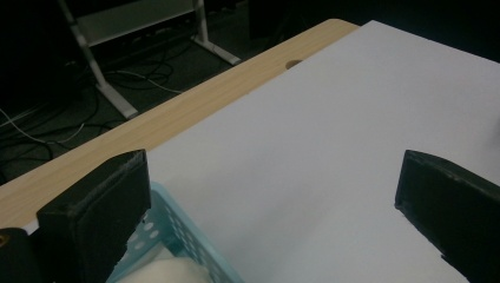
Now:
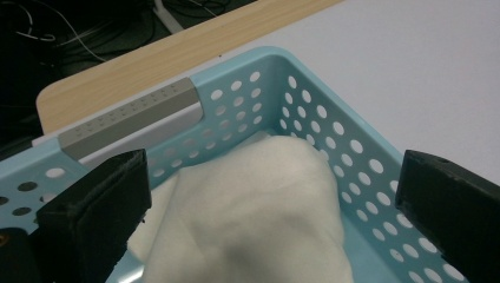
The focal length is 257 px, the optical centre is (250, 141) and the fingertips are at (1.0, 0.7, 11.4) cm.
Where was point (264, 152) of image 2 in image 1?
[147, 278]
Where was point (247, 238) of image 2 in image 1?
out of view
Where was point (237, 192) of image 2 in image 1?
out of view
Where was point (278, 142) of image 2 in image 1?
[160, 266]
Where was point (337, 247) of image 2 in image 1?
out of view
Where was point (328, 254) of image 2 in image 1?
out of view
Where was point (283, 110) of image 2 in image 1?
[172, 225]
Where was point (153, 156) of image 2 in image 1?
out of view
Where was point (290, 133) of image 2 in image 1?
[183, 244]
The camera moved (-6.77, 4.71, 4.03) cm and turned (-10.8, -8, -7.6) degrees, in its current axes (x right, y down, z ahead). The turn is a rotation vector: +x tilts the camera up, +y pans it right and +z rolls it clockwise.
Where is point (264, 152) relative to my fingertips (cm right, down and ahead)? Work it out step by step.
Match in image 1: (147, 278)
Lens distortion: small
Corrected for the turn = (147, 278) rotated by (10.8, 8, 7.6) degrees = (180, 206)
Disparity in x = 180 - 264 = -84 px
Pixels from centre = 180 - 250 = -70 px
Depth = (focal length * move right - pixels from centre * move ahead) / disparity = (257 * (-6.77) - (-70) * 4.03) / (-84) = (-1739.89 - (-282.1)) / (-84) = -1457.79 / (-84) = 17.4 cm
Right of the camera = (x - centre x) * depth / focal length = (264 - 250) * 17.4 / 257 = 0.9 cm
Down from the camera = (y - centre y) * depth / focal length = (152 - 141) * 17.4 / 257 = 0.7 cm
From the fingertips = (right, down, depth) - fingertips = (0.9, 0.7, 17.4) - (1.0, 0.7, 11.4) = (-0.1, 0.0, 6.0) cm
If I closed now, would that point be between the fingertips? no
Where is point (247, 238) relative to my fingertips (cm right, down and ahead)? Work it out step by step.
Match in image 1: out of view, so can't triangulate
Estimated depth ≈ 14.8 cm
Right of the camera = (x - centre x) * depth / focal length = (247 - 250) * 14.8 / 257 = -0.2 cm
Down from the camera = (y - centre y) * depth / focal length = (238 - 141) * 14.8 / 257 = 5.6 cm
From the fingertips = (right, down, depth) - fingertips = (-0.2, 5.6, 14.8) - (1.0, 0.7, 11.4) = (-1.2, 4.9, 3.4) cm
If I closed now, would that point be between the fingertips? no
